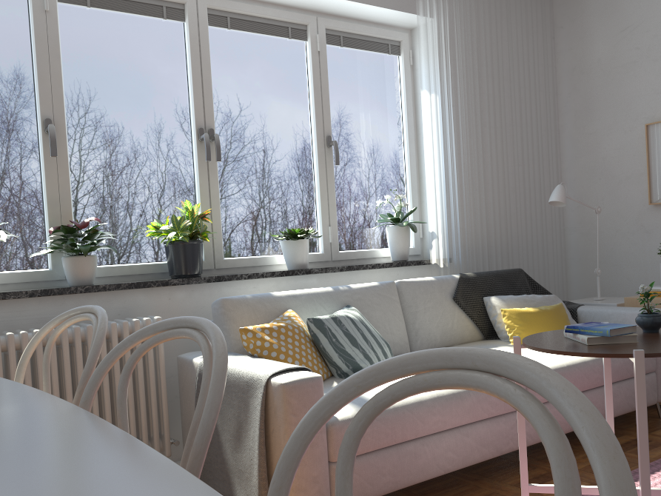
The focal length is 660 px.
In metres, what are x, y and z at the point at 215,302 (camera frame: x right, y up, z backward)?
(-0.53, -0.25, -2.99)

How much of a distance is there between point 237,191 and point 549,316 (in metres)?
1.82

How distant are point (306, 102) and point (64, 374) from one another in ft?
6.89

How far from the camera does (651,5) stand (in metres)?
4.28

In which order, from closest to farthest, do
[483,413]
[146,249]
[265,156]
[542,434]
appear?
[542,434] < [483,413] < [146,249] < [265,156]

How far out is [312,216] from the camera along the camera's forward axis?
154 inches

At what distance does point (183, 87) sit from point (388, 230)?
4.81 feet

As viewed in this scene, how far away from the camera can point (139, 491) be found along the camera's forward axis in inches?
27.0

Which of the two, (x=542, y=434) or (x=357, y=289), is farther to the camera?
(x=357, y=289)

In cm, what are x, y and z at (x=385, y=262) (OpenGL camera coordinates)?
(33, -9, -398)

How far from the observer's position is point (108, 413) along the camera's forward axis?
8.93 feet

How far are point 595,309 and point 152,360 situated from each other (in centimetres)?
247

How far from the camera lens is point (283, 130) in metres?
3.82

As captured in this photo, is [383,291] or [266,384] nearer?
[266,384]

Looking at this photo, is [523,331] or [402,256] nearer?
[523,331]

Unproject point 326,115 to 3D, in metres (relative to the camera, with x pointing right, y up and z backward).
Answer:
(-0.03, 0.79, -3.95)

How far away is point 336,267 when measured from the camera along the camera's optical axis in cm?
364

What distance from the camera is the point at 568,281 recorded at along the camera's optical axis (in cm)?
485

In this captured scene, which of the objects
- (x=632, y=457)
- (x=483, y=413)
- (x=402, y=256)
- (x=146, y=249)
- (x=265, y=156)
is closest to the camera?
(x=483, y=413)

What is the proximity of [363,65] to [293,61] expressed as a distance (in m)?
0.52

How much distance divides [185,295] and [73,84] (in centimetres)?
114

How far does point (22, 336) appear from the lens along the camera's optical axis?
101 inches

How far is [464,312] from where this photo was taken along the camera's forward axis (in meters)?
3.66
